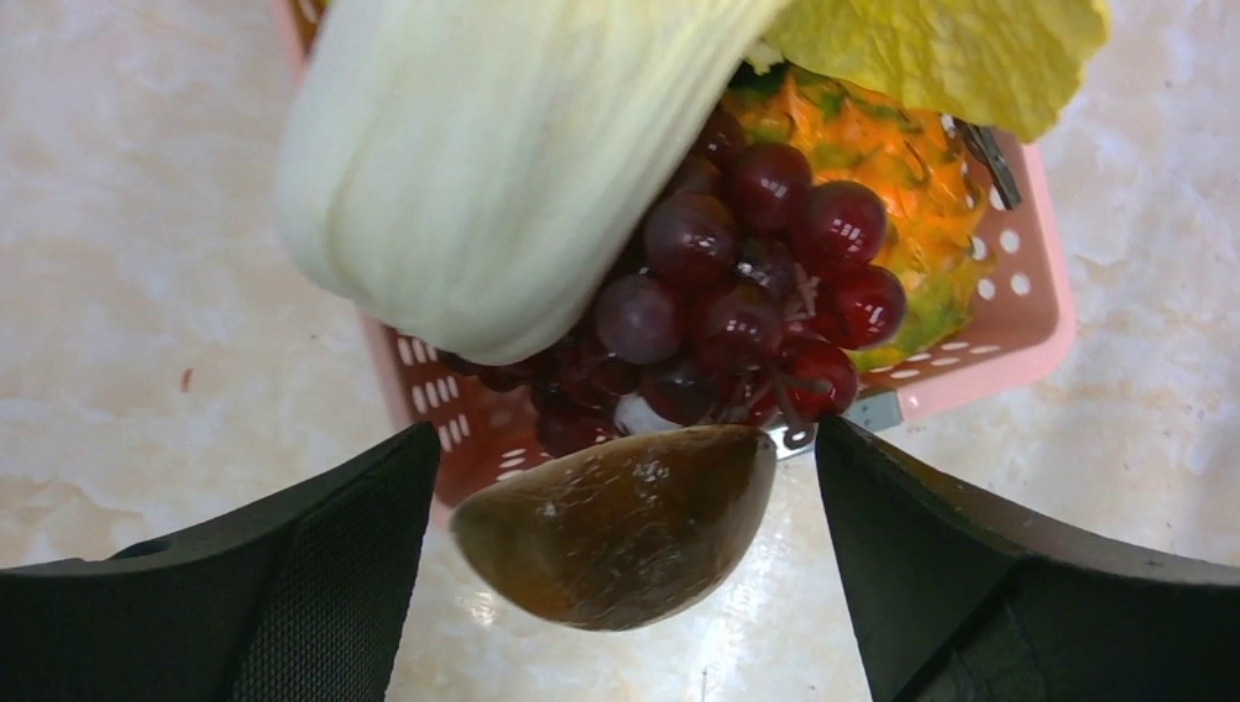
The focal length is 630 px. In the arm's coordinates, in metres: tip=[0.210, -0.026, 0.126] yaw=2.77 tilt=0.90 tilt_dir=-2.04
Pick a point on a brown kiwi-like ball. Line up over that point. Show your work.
Brown kiwi-like ball: at (622, 534)
Going straight down, the gripper lands at: (630, 433)
Gap right in the image: about -0.004 m
Gap up in the image: about -0.018 m
Image right, in the arm's axes = (cos(yaw), sin(yaw)) = (cos(2.77), sin(2.77)) = (-0.932, 0.363)
Image up, in the arm's axes = (-sin(yaw), cos(yaw)) = (-0.363, -0.932)
Move = gap right * image right + gap up * image up = -0.004 * (-0.932, 0.363) + (-0.018) * (-0.363, -0.932) = (0.010, 0.015) m
Target = tip + move = (0.210, -0.026) + (0.010, 0.015) = (0.220, -0.011) m
Distance to move = sqrt(0.010^2 + 0.015^2) = 0.018 m
Lined up before the move (within 0.02 m)? 0.018 < 0.02, so yes
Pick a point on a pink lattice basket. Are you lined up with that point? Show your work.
Pink lattice basket: at (1024, 329)
Going straight down, the gripper lands at: (630, 433)
Gap right in the image: about 0.136 m
Gap up in the image: about 0.028 m
Image right, in the arm's axes = (cos(yaw), sin(yaw)) = (cos(2.77), sin(2.77)) = (-0.932, 0.363)
Image up, in the arm's axes = (-sin(yaw), cos(yaw)) = (-0.363, -0.932)
Move = gap right * image right + gap up * image up = 0.136 * (-0.932, 0.363) + 0.028 * (-0.363, -0.932) = (-0.137, 0.023) m
Target = tip + move = (0.210, -0.026) + (-0.137, 0.023) = (0.073, -0.003) m
Distance to move = sqrt((-0.137)^2 + 0.023^2) = 0.139 m
Lined up (within 0.02 m)? 0.139 >= 0.02, so no
